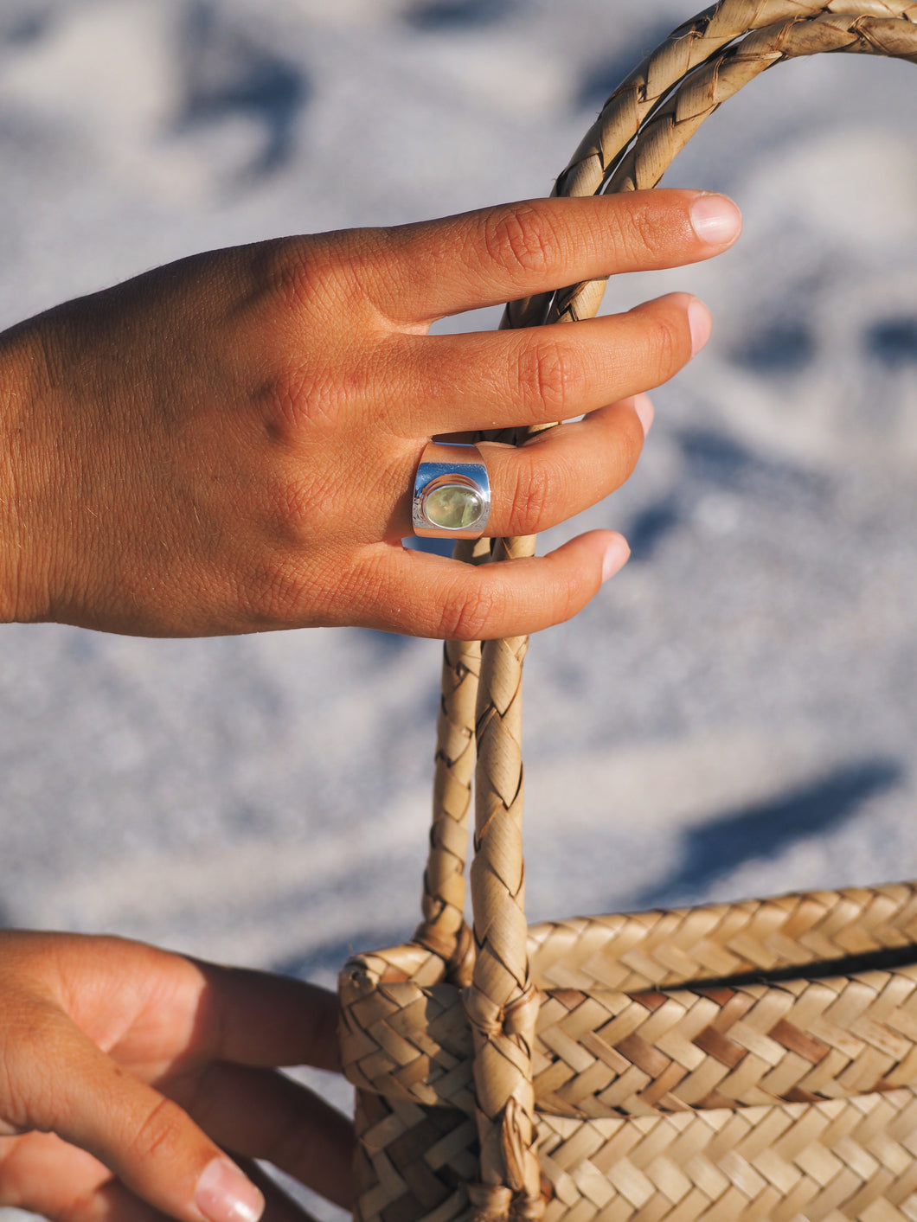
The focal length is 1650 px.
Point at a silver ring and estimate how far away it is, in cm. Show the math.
Position in the image: (450, 493)
Edges: (447, 538), (452, 445)
Size in pixels = sqrt((452 - 447)^2 + (538 - 445)^2) = 93 px
True size: about 2.0 cm
Distance = focal length * true size / size in pixels = 1650 * 2.0 / 93 = 35.5 cm
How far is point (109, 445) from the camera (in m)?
0.364
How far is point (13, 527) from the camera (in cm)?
37.5
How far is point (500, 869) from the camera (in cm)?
37.8
